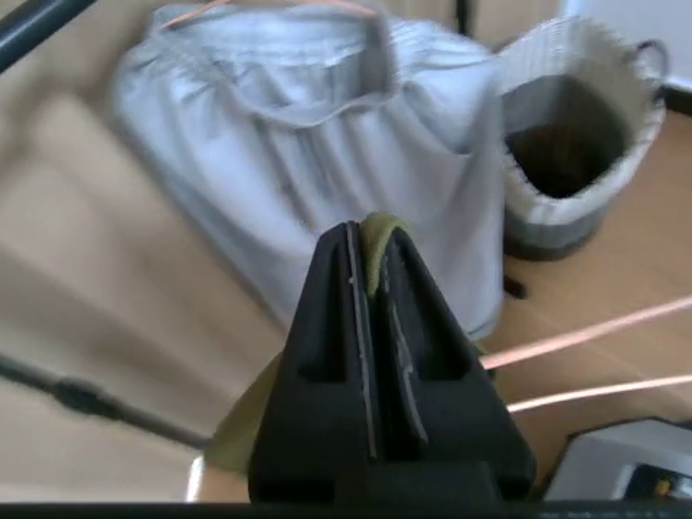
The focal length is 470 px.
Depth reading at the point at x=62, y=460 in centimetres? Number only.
77.4
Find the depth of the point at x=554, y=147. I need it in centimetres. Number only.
131.9
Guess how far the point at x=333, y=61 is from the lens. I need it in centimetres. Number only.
48.5
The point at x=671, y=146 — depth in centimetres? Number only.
141.0
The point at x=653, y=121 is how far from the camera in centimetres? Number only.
95.9
